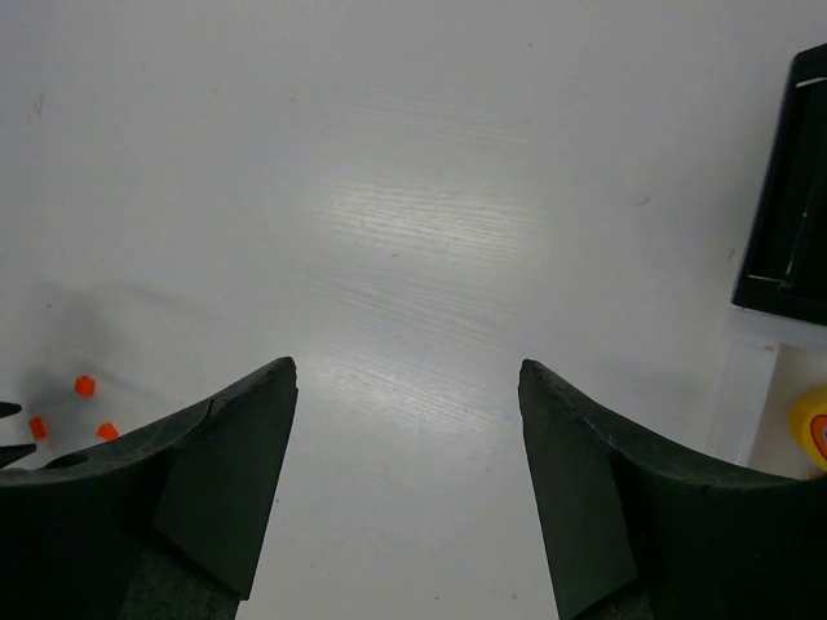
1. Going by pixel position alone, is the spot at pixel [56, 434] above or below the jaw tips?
below
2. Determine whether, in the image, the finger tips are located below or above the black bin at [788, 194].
below
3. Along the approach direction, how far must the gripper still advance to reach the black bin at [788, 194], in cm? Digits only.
10.7
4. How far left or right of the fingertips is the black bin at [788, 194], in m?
0.171 right
